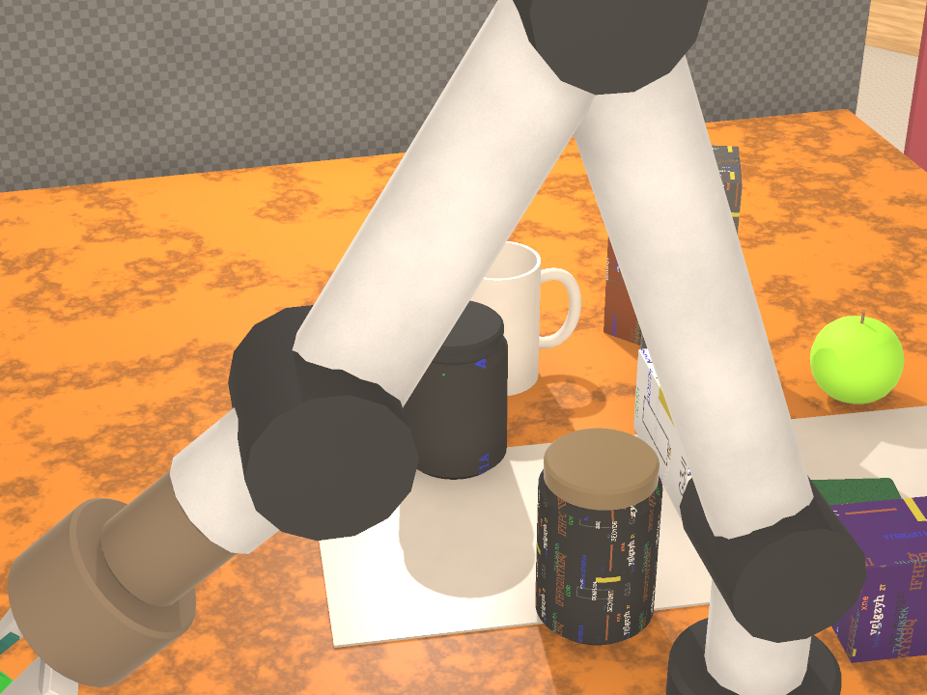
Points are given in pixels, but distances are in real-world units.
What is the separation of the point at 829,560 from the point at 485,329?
13.84 inches

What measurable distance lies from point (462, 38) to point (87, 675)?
1028mm

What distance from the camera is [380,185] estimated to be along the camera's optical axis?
1599 millimetres

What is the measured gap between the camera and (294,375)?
0.679 meters

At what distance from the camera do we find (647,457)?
94.3 cm

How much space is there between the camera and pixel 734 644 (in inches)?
34.45

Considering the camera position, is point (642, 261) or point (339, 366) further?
point (642, 261)

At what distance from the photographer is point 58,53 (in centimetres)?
153.1

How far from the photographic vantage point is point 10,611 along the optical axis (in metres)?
0.809

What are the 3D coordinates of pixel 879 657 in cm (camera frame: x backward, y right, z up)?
(-96.3, 26.3, -19.7)

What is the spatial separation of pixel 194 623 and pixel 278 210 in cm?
63.4

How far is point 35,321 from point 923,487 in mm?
765

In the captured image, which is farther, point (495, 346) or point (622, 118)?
point (495, 346)

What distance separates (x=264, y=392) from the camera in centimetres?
68.3

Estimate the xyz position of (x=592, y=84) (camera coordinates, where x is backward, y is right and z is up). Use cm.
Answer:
(-65.5, 5.5, 11.3)

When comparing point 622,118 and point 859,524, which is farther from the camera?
point 859,524

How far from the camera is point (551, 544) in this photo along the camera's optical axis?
0.947 m
